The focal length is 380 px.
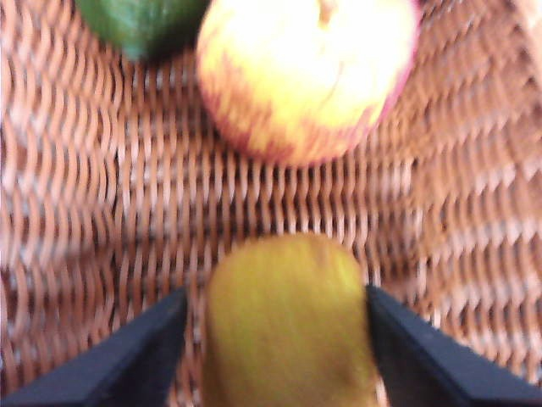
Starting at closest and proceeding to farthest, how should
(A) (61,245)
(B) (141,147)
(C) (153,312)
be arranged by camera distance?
(C) (153,312) → (A) (61,245) → (B) (141,147)

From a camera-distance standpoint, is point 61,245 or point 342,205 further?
point 342,205

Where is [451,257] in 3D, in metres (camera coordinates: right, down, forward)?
(0.070, 0.021, 0.155)

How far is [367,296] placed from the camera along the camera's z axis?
11.6 cm

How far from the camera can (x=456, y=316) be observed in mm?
153

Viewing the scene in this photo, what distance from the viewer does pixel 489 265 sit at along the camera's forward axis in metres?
0.14

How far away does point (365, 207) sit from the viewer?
0.17 meters

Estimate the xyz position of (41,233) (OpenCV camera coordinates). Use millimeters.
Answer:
(-73, 9, 120)

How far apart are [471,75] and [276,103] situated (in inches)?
3.53

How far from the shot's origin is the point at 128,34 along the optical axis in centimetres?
13.7

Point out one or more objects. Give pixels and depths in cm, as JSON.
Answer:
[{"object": "yellowish fruit", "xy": [288, 326], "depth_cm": 10.5}, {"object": "basket", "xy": [102, 220], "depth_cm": 14.5}, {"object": "green fruit", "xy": [139, 25], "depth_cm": 13.5}, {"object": "red-and-yellow apple", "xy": [306, 76], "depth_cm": 10.5}]

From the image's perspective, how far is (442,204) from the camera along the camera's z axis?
0.524 ft

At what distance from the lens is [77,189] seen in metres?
0.14

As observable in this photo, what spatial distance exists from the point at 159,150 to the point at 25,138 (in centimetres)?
5.0

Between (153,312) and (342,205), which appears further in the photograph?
(342,205)

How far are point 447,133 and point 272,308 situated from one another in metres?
0.11

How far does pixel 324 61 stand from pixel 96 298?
0.362 ft

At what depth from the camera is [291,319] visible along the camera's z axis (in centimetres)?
10.6
